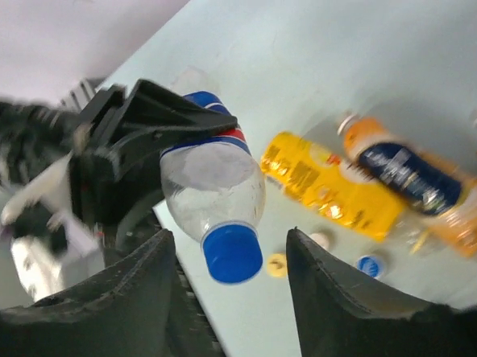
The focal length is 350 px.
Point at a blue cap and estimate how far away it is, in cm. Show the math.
Pixel: (232, 252)
Edges: (224, 224), (241, 282)
Size in pixels = √((241 − 224)² + (282 − 224)²) = 60 px
True size ≈ 3.3 cm
Depth = focal length × true size ÷ size in pixels = 350 × 3.3 ÷ 60 = 19.2 cm
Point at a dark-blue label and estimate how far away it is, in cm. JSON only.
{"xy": [409, 177], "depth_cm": 35.6}
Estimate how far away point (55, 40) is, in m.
0.670
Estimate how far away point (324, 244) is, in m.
0.418
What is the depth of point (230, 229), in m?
0.183
